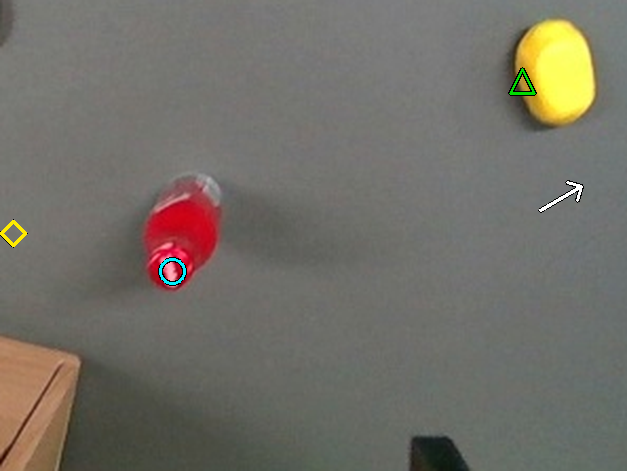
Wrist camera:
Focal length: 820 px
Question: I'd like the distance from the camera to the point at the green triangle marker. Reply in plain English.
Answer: Approximately 65.6 centimeters.

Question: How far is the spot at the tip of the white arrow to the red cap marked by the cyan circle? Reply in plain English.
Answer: Straight line: 37.7 centimeters.

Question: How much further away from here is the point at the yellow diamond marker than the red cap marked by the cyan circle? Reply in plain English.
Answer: By about 17.3 centimeters.

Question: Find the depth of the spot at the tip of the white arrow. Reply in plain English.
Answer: The camera is 70.2 centimeters from the spot at the tip of the white arrow.

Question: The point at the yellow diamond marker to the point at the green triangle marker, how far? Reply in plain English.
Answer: My estimate is 43.2 centimeters.

